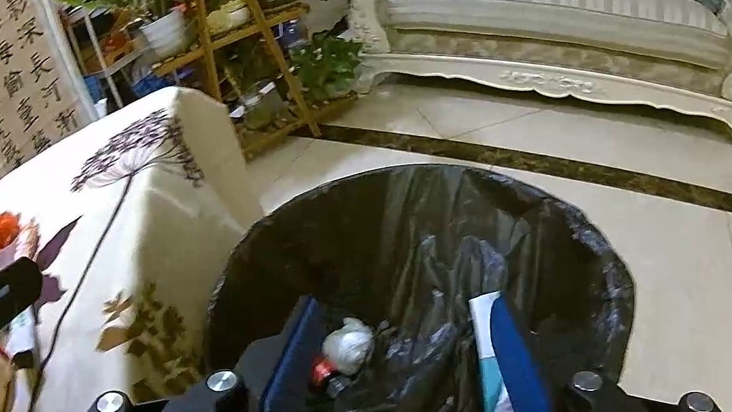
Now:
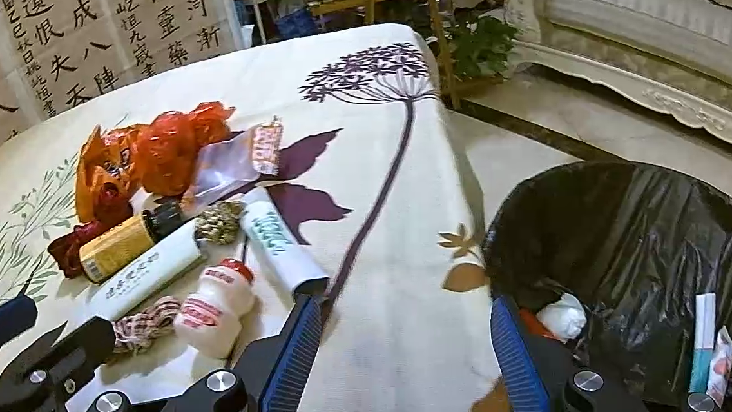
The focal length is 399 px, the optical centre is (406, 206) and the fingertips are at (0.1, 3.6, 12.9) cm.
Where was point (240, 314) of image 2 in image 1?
[4, 382]
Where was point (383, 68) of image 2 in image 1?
[130, 144]
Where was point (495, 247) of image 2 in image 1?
[228, 293]
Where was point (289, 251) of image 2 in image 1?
[20, 332]
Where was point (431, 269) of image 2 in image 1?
[93, 335]
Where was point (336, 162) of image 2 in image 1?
[70, 249]
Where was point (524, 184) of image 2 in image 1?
[260, 224]
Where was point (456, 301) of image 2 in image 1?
[100, 359]
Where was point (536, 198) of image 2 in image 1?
[279, 234]
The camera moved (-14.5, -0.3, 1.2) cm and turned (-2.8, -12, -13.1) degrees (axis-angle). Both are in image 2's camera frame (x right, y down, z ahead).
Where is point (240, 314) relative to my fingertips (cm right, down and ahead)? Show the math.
Same point in image 1: (4, 382)
Lens distortion: too large to triangulate
Depth ≈ 15.2 cm
Right of the camera ≈ -7.0 cm
Down from the camera ≈ 4.5 cm
Offset = (right, down, depth) - fingertips = (-7.0, 4.5, 15.2) - (0.1, 3.6, 12.9) = (-7.1, 0.9, 2.3) cm
Would closing now pinch that exact spot? no
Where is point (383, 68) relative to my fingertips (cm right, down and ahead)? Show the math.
Same point in image 1: (130, 144)
Lens distortion: too large to triangulate
Depth ≈ 32.4 cm
Right of the camera ≈ -2.0 cm
Down from the camera ≈ -11.7 cm
Offset = (right, down, depth) - fingertips = (-2.0, -11.7, 32.4) - (0.1, 3.6, 12.9) = (-2.1, -15.3, 19.5) cm
Would closing now pinch that exact spot? no
